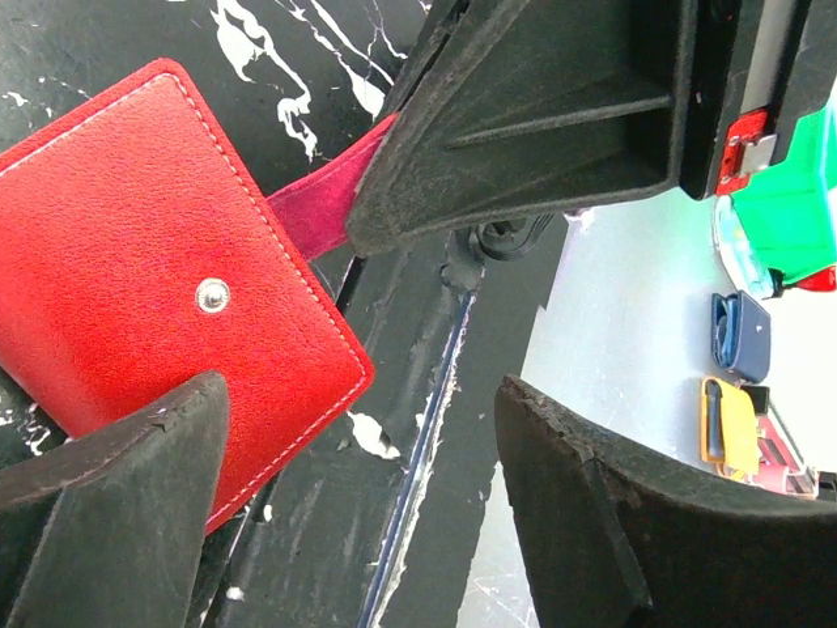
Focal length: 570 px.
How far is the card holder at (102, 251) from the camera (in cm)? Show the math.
True size ≈ 7.2 cm
Edge pixels: (28, 391), (281, 228)
Size in pixels = √((281 − 28)² + (391 − 228)²) = 301 px
Depth = focal length × true size ÷ size in pixels = 570 × 7.2 ÷ 301 = 13.6 cm
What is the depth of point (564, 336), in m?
0.335
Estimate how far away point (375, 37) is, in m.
0.241
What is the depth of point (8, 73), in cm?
14.4
